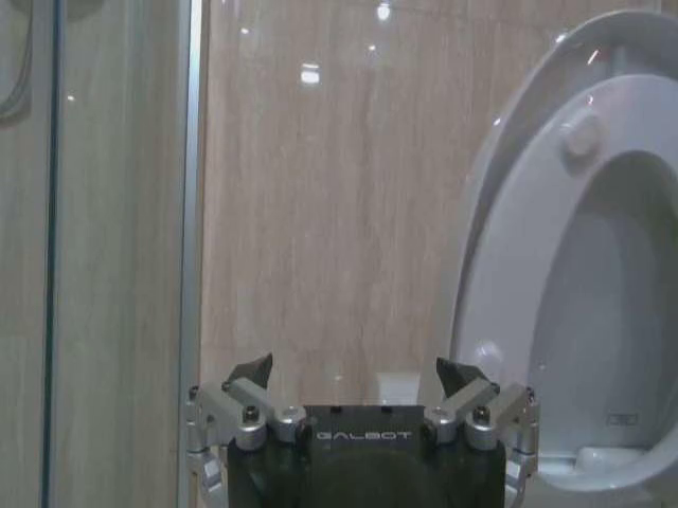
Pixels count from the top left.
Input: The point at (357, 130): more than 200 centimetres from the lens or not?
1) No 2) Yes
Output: 1) No
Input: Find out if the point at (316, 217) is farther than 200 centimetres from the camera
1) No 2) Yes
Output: 1) No
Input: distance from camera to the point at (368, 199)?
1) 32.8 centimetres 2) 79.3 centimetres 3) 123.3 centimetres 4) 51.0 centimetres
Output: 2) 79.3 centimetres
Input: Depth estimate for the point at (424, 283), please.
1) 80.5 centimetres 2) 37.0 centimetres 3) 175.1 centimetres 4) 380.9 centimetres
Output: 1) 80.5 centimetres
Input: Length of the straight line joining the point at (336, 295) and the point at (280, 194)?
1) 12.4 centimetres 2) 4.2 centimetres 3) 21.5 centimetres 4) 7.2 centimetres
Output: 3) 21.5 centimetres
